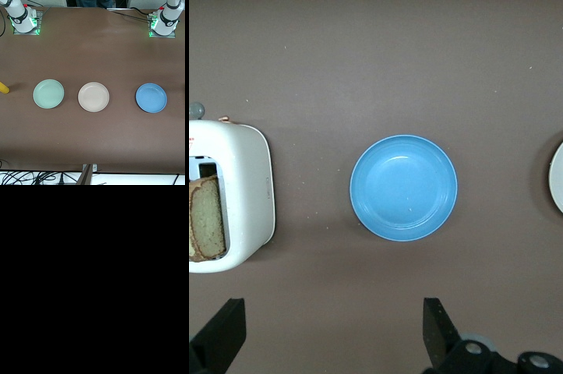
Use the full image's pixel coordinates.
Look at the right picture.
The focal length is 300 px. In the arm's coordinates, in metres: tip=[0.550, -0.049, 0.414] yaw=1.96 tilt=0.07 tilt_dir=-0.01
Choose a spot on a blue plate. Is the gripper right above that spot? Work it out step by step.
Blue plate: at (403, 187)
Where the gripper would land: (354, 191)
Error right in the picture ≈ 0.093 m
Error up in the picture ≈ 0.004 m
Picture right, in the arm's axes = (cos(yaw), sin(yaw)) = (cos(1.96), sin(1.96)) = (-0.379, 0.925)
Picture up, in the arm's axes = (-sin(yaw), cos(yaw)) = (-0.925, -0.379)
Move = error right × picture right + error up × picture up = 0.093 × (-0.379, 0.925) + 0.004 × (-0.925, -0.379) = (-0.039, 0.085) m
Target = tip + move = (0.550, -0.049) + (-0.039, 0.085) = (0.511, 0.036) m
Distance to move = √((-0.039)² + 0.085²) = 0.094 m
Lined up (within 0.02 m)? 0.094 ≥ 0.02, so no
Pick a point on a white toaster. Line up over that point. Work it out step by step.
White toaster: at (247, 195)
Where the gripper would land: (354, 191)
Error right in the picture ≈ -0.158 m
Error up in the picture ≈ 0.015 m
Picture right, in the arm's axes = (cos(yaw), sin(yaw)) = (cos(1.96), sin(1.96)) = (-0.379, 0.925)
Picture up, in the arm's axes = (-sin(yaw), cos(yaw)) = (-0.925, -0.379)
Move = error right × picture right + error up × picture up = -0.158 × (-0.379, 0.925) + 0.015 × (-0.925, -0.379) = (0.046, -0.152) m
Target = tip + move = (0.550, -0.049) + (0.046, -0.152) = (0.596, -0.201) m
Distance to move = √(0.046² + (-0.152)²) = 0.159 m
Lined up already (within 0.02 m)? 0.159 ≥ 0.02, so no
